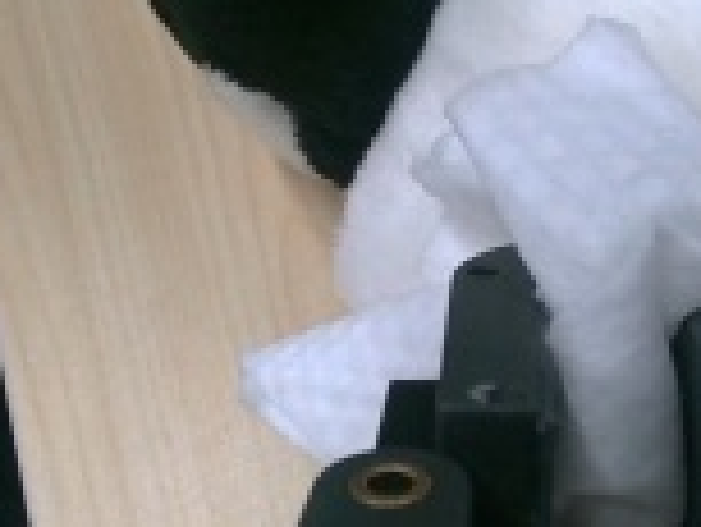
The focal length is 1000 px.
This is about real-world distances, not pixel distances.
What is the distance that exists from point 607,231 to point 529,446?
2.3cm

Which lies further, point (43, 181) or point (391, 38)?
point (43, 181)

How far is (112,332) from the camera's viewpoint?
219mm

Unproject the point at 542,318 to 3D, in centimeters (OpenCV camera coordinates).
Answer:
(1.8, 0.5, 8.9)

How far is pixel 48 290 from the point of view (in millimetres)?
228

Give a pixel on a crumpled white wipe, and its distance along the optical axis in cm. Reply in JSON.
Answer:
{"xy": [602, 194], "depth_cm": 8.9}

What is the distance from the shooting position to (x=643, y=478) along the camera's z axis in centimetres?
8.3

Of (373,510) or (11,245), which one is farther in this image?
(11,245)

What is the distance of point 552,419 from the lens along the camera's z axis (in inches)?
3.00

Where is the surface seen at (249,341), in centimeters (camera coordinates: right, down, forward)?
(-2.0, 1.6, 21.2)

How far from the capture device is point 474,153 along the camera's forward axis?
102mm

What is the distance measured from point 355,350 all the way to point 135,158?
0.148 m

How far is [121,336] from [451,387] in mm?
153

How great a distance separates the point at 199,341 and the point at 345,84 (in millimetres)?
77

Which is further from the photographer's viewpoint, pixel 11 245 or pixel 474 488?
pixel 11 245

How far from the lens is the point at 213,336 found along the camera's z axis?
0.703 ft

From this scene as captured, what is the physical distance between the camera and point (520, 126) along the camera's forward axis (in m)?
0.098

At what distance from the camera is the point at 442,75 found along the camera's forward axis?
126mm
